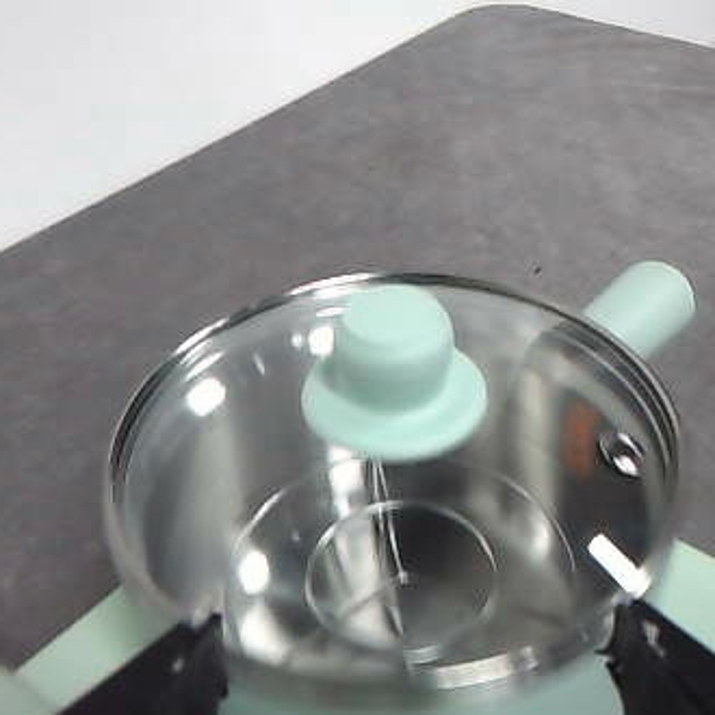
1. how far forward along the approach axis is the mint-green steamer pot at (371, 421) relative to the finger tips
12.7 centimetres or so.
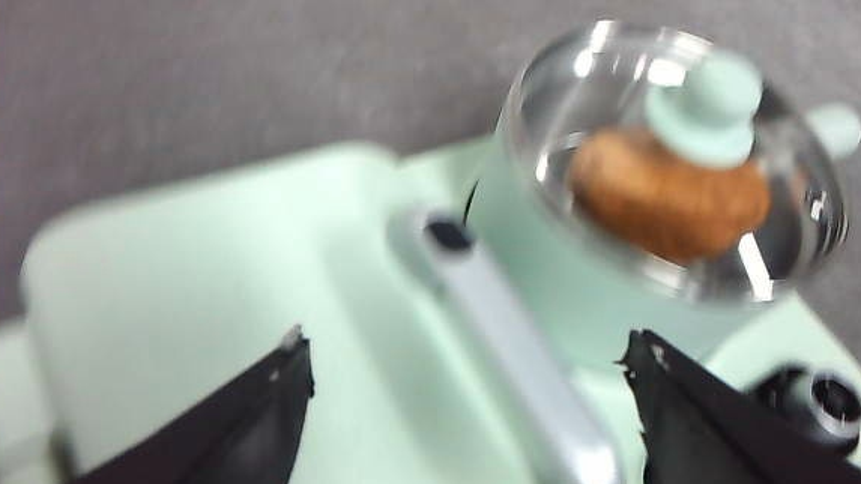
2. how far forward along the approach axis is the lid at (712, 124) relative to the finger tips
16.6 centimetres or so.
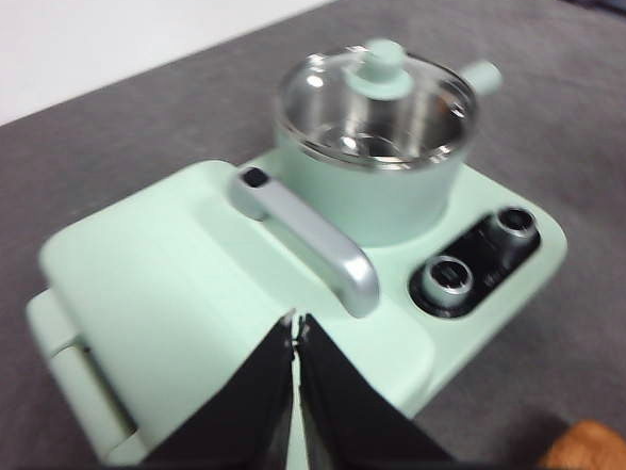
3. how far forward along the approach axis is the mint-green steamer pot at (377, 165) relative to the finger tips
21.5 centimetres or so.
